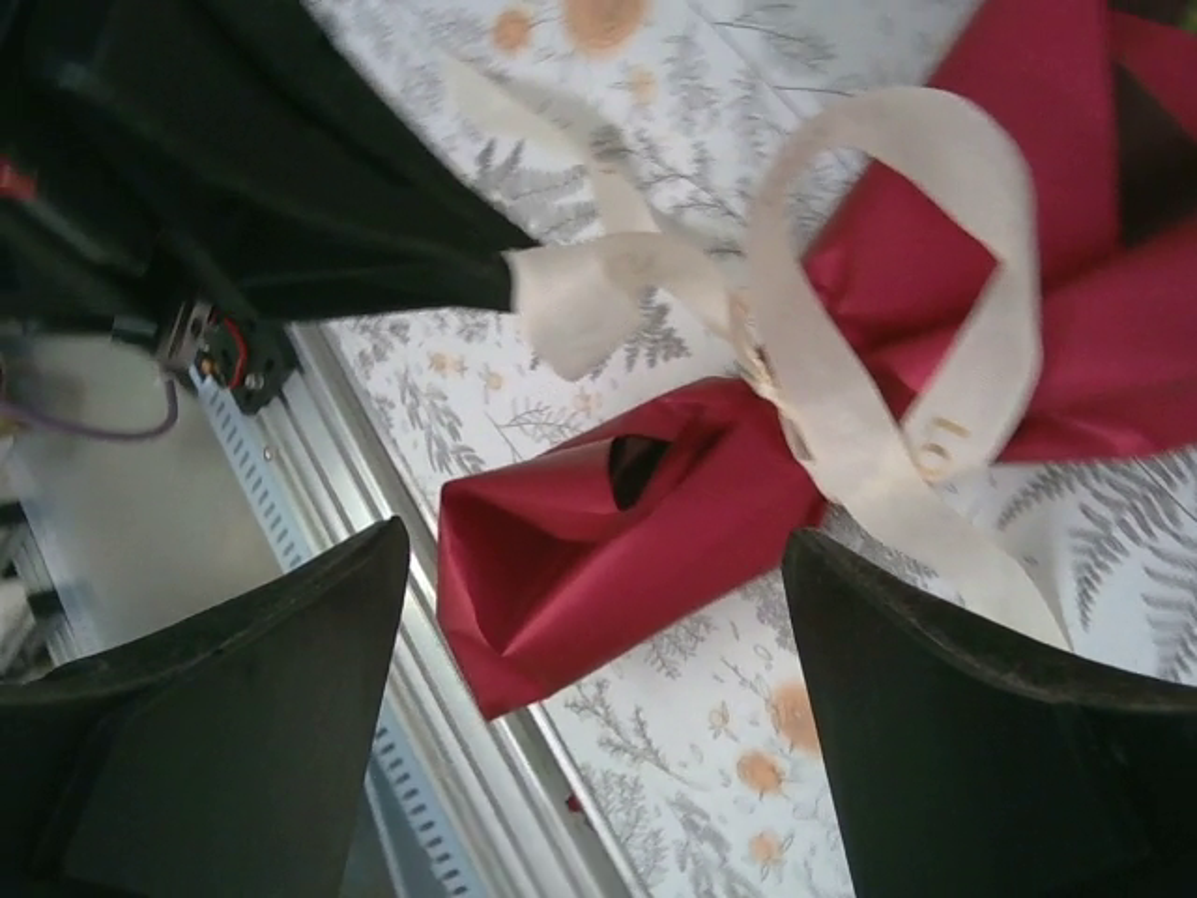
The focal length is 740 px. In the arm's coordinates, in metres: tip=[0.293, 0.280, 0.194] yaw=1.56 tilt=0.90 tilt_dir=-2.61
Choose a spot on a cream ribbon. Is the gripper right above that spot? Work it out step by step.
Cream ribbon: at (870, 463)
Where the gripper would land: (790, 464)
Offset right in the picture ≈ 0.032 m
Offset up in the picture ≈ 0.006 m
Picture right, in the arm's axes = (cos(yaw), sin(yaw)) = (cos(1.56), sin(1.56)) = (0.011, 1.000)
Picture up, in the arm's axes = (-sin(yaw), cos(yaw)) = (-1.000, 0.011)
Move = offset right × picture right + offset up × picture up = 0.032 × (0.011, 1.000) + 0.006 × (-1.000, 0.011) = (-0.006, 0.032) m
Target = tip + move = (0.293, 0.280) + (-0.006, 0.032) = (0.287, 0.312) m
Length of the move = √((-0.006)² + 0.032²) = 0.033 m
Lined up (within 0.02 m)? 0.033 ≥ 0.02, so no
